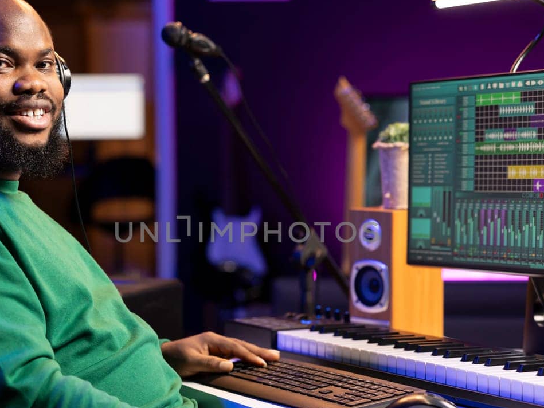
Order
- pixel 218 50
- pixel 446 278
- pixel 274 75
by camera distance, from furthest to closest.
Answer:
pixel 274 75 → pixel 446 278 → pixel 218 50

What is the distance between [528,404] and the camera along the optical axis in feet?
4.24

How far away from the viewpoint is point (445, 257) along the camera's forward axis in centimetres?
185

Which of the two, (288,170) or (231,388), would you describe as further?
(288,170)

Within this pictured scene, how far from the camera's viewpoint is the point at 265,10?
16.5ft

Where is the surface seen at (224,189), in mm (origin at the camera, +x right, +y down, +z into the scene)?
(-244, -76, 4780)

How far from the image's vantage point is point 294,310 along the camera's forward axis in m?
3.65

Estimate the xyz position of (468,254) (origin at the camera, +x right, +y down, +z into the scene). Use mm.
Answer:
(380, 98, 1801)

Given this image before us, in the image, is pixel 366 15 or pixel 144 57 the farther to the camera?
pixel 144 57

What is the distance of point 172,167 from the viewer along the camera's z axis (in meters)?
5.07

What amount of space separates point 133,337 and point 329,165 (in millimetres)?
3661

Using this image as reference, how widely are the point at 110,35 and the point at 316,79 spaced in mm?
4272

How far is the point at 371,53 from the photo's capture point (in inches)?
201

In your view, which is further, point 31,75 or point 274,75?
point 274,75

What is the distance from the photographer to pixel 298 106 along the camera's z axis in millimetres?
5066

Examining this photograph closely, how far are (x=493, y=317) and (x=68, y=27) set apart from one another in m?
6.56

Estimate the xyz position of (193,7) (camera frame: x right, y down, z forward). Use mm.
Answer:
(-425, -1060, 5009)

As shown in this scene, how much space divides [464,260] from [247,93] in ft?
10.8

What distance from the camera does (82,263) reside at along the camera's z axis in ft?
4.99

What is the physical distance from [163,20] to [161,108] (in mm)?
472

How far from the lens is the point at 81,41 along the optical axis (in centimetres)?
875

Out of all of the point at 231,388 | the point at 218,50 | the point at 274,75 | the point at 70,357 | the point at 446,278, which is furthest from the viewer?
the point at 274,75

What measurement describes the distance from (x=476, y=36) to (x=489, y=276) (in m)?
1.91
